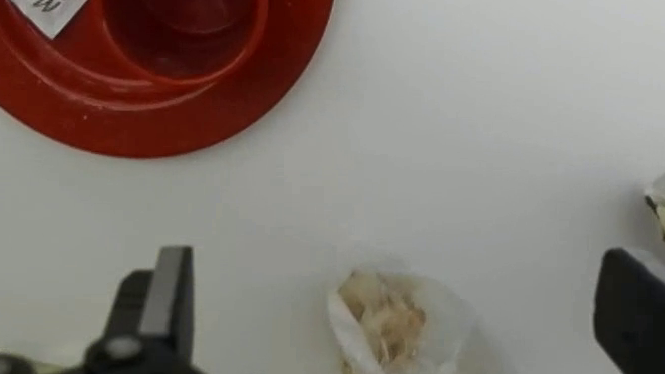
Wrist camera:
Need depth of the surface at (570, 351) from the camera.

Somewhere near 0.569 m.

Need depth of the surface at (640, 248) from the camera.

Somewhere near 0.530 m.

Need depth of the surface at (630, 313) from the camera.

Somewhere near 0.154 m.

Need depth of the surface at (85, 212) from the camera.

Somewhere near 0.518 m.

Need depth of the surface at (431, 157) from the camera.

Somewhere near 0.499 m.

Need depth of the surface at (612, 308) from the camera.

Somewhere near 0.161 m.

